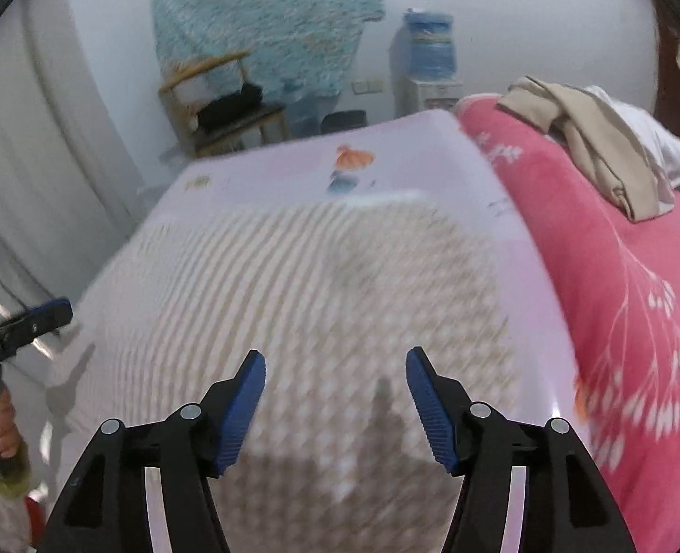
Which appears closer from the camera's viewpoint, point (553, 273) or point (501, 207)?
point (553, 273)

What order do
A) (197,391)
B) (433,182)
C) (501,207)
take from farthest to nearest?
(433,182)
(501,207)
(197,391)

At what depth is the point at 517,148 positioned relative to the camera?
31.4 cm

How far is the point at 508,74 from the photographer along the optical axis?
109.9 cm

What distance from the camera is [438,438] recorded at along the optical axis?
0.07 m

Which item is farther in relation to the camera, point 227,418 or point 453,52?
point 453,52

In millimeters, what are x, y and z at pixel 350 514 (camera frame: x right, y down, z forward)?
(6, 121, 109)

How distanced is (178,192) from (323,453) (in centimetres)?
54.4

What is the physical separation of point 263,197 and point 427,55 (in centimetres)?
131.3

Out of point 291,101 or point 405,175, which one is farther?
point 291,101

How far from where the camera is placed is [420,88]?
3.874ft

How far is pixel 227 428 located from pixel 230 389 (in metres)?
0.02

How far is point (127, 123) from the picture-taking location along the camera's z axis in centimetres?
103.3

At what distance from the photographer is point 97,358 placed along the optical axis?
0.707 ft

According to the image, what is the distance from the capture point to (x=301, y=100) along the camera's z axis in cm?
136.0

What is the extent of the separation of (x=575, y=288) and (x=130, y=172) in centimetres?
173.7

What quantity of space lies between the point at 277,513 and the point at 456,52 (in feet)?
5.71

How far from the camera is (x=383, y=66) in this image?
50.71 inches

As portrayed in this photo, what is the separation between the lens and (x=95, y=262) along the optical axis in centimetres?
104.7

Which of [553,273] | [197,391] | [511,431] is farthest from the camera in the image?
[553,273]

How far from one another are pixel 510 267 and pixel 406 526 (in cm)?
21.2

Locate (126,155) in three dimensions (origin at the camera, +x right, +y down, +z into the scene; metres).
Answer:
(-1.105, -0.640, 1.082)

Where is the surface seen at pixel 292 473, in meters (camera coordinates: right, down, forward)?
(-0.026, 0.107, 0.128)
